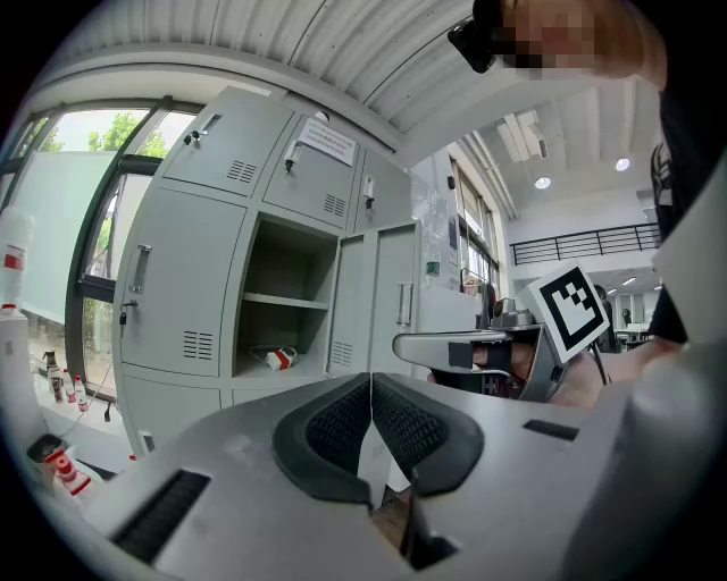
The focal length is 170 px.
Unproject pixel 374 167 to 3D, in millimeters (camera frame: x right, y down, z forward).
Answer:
(34, -510, 623)

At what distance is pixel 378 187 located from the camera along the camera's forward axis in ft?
2.07

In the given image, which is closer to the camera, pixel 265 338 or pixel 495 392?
pixel 495 392

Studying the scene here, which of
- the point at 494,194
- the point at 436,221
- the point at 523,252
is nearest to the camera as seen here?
the point at 436,221

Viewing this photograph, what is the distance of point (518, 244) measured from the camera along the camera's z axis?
4976mm

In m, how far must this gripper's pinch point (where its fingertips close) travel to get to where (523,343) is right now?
0.12

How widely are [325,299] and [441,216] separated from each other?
884 mm

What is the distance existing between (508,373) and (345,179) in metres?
0.65

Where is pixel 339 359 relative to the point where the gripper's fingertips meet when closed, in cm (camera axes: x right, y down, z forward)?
(-8.2, 13.7, 33.7)

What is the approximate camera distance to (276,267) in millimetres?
746

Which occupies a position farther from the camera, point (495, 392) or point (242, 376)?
point (242, 376)

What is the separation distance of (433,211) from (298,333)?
986 millimetres

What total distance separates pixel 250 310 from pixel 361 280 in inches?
21.93

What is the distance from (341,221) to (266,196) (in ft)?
0.76

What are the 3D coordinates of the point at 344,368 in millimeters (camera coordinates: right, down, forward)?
(-56, 208, 429)

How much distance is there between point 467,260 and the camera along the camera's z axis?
113.70 inches

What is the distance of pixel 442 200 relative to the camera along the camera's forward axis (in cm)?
103.2

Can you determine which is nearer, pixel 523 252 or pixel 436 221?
pixel 436 221

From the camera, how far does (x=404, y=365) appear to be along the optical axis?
0.34 metres

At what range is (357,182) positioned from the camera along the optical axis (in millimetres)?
565

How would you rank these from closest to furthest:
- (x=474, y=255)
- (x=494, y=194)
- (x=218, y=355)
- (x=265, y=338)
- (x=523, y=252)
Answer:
(x=218, y=355)
(x=265, y=338)
(x=474, y=255)
(x=494, y=194)
(x=523, y=252)

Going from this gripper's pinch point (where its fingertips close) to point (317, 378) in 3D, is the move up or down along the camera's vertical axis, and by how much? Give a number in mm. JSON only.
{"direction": "down", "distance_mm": 193}

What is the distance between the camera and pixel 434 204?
93.8 centimetres

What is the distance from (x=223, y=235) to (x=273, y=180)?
202mm

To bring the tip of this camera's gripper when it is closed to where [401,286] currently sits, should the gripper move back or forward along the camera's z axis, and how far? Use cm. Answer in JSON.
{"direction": "forward", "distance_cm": 27.1}

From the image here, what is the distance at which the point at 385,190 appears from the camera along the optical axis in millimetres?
652

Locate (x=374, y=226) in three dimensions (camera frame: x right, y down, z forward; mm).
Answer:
(30, -231, 598)
